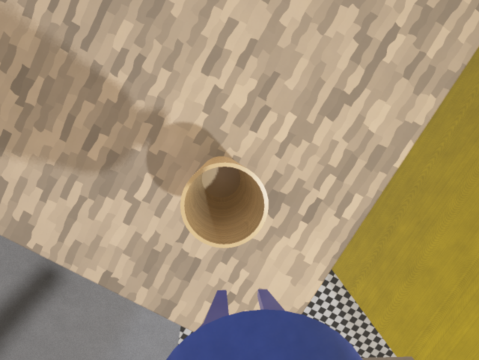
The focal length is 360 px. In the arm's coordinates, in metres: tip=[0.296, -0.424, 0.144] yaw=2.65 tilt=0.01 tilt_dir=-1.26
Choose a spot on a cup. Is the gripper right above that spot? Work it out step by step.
Cup: at (224, 203)
Spot straight below the gripper: (225, 186)
Error right in the picture ≈ -0.003 m
Error up in the picture ≈ -0.014 m
Picture right, in the arm's axes = (cos(yaw), sin(yaw)) = (cos(2.65), sin(2.65)) = (-0.882, 0.472)
Picture up, in the arm's axes = (-sin(yaw), cos(yaw)) = (-0.472, -0.882)
Move = error right × picture right + error up × picture up = -0.003 × (-0.882, 0.472) + (-0.014) × (-0.472, -0.882) = (0.009, 0.011) m
Goal = tip + move = (0.296, -0.424) + (0.009, 0.011) = (0.305, -0.413) m
Length of the move = √(0.009² + 0.011²) = 0.014 m
Lined up (within 0.02 m)? 0.014 < 0.02, so yes
